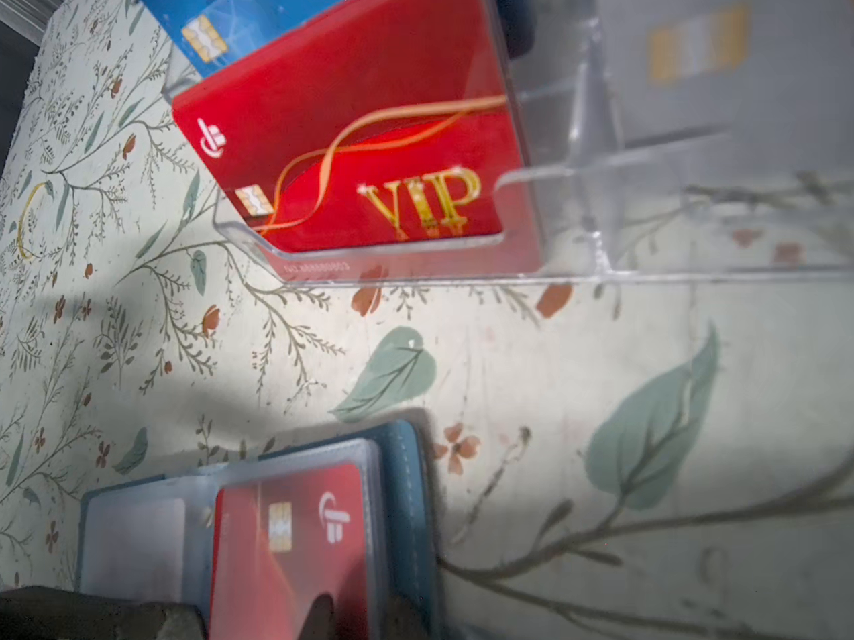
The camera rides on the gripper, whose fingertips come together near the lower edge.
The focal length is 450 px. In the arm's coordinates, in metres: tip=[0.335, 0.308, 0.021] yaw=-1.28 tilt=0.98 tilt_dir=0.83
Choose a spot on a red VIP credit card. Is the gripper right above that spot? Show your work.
Red VIP credit card: pixel (355, 137)
Where the gripper would land: (360, 622)
Error right in the image ~ 0.017 m
Error up in the image ~ 0.091 m
Image right, in the arm's axes = (cos(yaw), sin(yaw)) = (cos(-1.28), sin(-1.28)) = (0.287, -0.958)
Image up, in the arm's axes = (-sin(yaw), cos(yaw)) = (0.958, 0.287)
Move = error right * image right + error up * image up = 0.017 * (0.287, -0.958) + 0.091 * (0.958, 0.287) = (0.092, 0.010) m
Target = tip + move = (0.335, 0.308) + (0.092, 0.010) = (0.427, 0.318) m
Distance to move = sqrt(0.092**2 + 0.010**2) = 0.093 m
Lined up (within 0.02 m)? 0.093 >= 0.02, so no
